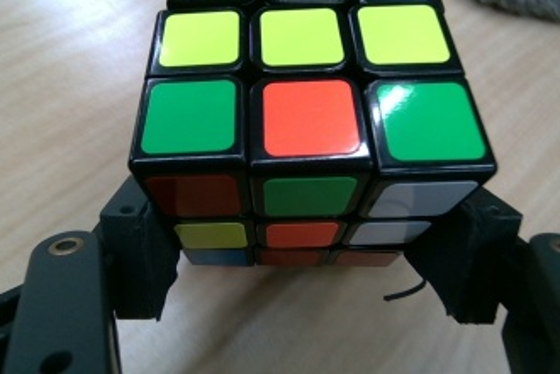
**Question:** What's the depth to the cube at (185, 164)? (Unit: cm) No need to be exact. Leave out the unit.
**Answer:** 6

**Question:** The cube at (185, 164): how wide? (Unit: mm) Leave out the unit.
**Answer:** 17

